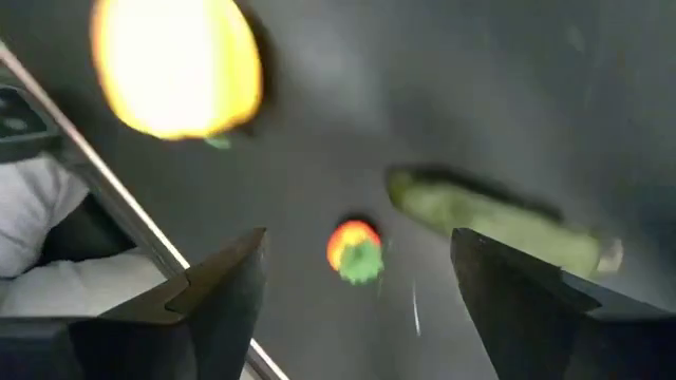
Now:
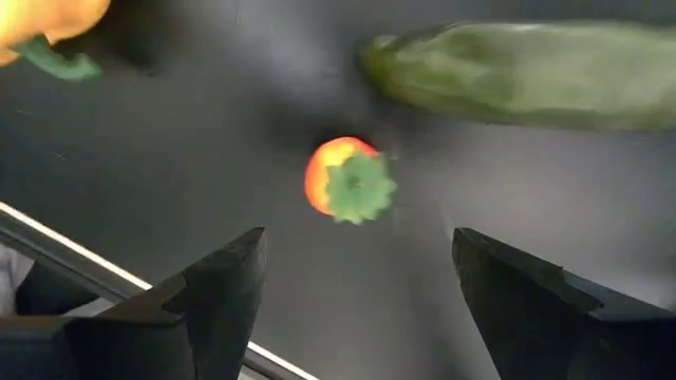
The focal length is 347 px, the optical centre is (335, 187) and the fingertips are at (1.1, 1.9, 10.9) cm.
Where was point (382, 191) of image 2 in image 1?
[374, 268]
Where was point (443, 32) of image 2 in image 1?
[438, 188]
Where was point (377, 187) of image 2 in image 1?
[372, 264]
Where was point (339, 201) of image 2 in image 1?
[346, 266]
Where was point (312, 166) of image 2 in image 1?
[335, 237]
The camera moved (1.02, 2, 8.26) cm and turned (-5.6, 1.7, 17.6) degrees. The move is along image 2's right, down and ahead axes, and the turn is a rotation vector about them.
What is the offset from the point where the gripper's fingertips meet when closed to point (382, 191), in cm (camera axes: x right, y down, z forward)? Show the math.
Match in image 1: (374, 268)
Lens distortion: small
With the camera's turn undone = (374, 268) rotated by (5.6, -1.7, -17.6) degrees = (380, 220)
Disparity in y = 220 - 191 = 29 px
Pixels from centre = 220 - 187 = 33 px
Depth = (focal length · move down - pixels from centre · move ahead) / disparity = (347 · 2 - 33 · 8.26) / 29 = (694 - 272.58) / 29 = 421.42 / 29 = 14.5 cm
Right of the camera = (x - centre x) · depth / focal length = (382 - 335) · 14.5 / 347 = 2.0 cm
Down from the camera = (y - centre y) · depth / focal length = (191 - 187) · 14.5 / 347 = 0.2 cm
Offset = (right, down, depth) - fingertips = (2.0, 0.2, 14.5) - (1.1, 1.9, 10.9) = (0.9, -1.7, 3.6) cm
Between the fingers? no
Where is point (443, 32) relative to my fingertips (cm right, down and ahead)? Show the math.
Match in image 1: (438, 188)
Lens distortion: small
With the camera's turn undone = (438, 188) rotated by (5.6, -1.7, -17.6) degrees = (418, 125)
Disparity in y = 125 - 32 = 93 px
Pixels from centre = 125 - 187 = -62 px
Depth = (focal length · move down - pixels from centre · move ahead) / disparity = (347 · 2 - (-62) · 8.26) / 93 = (694 - (-512.12)) / 93 = 1206.12 / 93 = 13.0 cm
Right of the camera = (x - centre x) · depth / focal length = (443 - 335) · 13.0 / 347 = 4.0 cm
Down from the camera = (y - centre y) · depth / focal length = (32 - 187) · 13.0 / 347 = -5.8 cm
Offset = (right, down, depth) - fingertips = (4.0, -5.8, 13.0) - (1.1, 1.9, 10.9) = (2.9, -7.7, 2.1) cm
Between the fingers? no
